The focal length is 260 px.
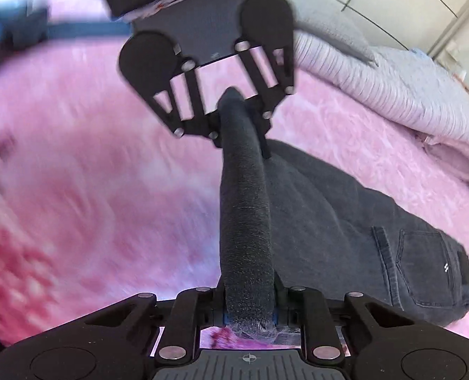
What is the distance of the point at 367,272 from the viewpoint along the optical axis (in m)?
0.312

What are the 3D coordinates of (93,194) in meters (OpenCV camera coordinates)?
(-0.157, 0.002, 0.264)

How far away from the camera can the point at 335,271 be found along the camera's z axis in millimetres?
292

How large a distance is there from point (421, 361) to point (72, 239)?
0.279 metres

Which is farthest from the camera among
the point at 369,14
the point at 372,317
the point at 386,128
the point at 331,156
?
the point at 369,14

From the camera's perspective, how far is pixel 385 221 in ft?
1.260

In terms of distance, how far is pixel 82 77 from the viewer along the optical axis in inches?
14.86

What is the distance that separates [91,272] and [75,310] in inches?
1.59

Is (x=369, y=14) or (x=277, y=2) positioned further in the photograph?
(x=369, y=14)

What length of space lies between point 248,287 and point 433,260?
467 millimetres

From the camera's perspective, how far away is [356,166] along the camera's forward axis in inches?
19.92

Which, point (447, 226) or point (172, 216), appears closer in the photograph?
point (172, 216)

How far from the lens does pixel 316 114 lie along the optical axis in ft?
1.886

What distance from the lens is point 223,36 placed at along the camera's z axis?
15.9 cm

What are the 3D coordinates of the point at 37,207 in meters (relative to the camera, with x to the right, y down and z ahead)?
(-0.217, 0.012, 0.228)

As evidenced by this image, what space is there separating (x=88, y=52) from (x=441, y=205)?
3.177 feet

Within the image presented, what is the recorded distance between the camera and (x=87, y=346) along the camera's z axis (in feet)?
0.162
